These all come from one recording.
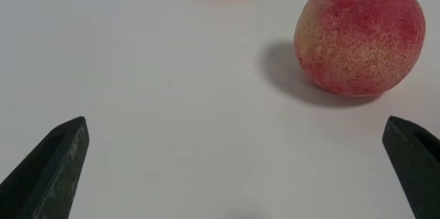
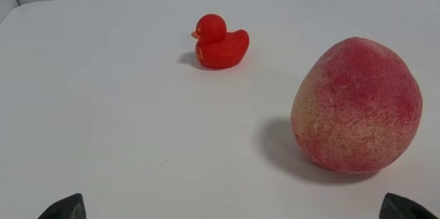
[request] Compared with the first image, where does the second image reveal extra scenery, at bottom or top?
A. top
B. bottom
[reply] A
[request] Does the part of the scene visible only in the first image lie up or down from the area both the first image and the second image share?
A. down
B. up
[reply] A
